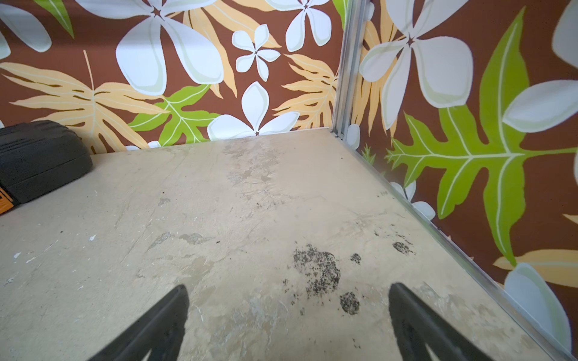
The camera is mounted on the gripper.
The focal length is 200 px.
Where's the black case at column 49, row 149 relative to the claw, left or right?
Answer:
left
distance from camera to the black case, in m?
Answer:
0.299
